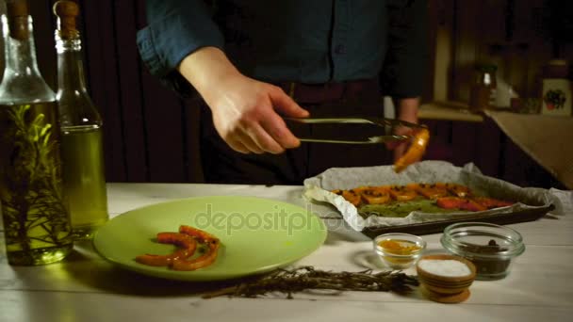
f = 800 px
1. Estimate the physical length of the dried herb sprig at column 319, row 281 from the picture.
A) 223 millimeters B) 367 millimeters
A)
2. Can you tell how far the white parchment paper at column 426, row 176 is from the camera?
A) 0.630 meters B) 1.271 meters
B)
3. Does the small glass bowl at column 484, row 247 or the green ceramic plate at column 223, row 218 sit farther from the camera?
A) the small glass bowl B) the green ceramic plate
B)
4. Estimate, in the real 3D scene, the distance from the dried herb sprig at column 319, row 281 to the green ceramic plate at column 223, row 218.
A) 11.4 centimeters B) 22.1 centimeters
B)
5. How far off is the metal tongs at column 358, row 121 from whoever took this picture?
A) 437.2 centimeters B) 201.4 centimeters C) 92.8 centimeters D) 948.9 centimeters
C)
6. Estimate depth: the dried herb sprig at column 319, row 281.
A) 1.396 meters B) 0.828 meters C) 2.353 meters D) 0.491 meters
B)
